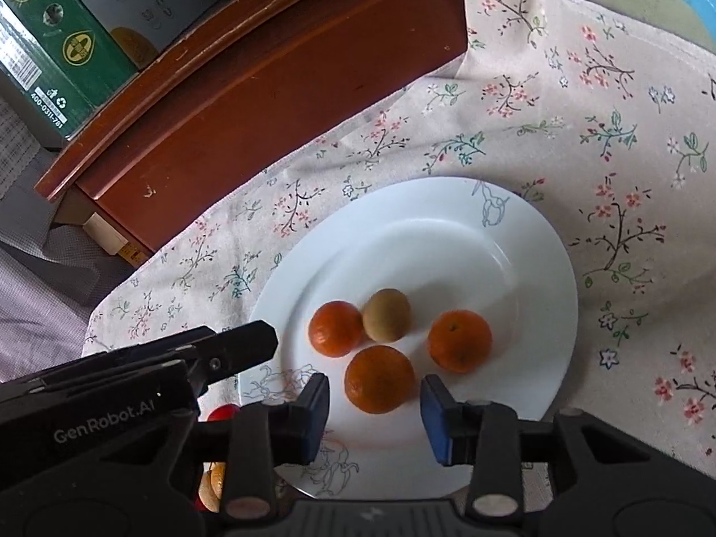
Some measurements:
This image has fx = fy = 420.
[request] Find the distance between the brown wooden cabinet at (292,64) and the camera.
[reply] About 322 mm.
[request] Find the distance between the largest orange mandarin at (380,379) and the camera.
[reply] About 196 mm.
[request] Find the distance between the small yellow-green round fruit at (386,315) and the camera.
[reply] About 217 mm.
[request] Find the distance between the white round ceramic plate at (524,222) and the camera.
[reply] About 221 mm.
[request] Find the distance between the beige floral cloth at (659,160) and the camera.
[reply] About 202 mm.
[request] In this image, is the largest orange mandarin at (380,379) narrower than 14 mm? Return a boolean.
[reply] False
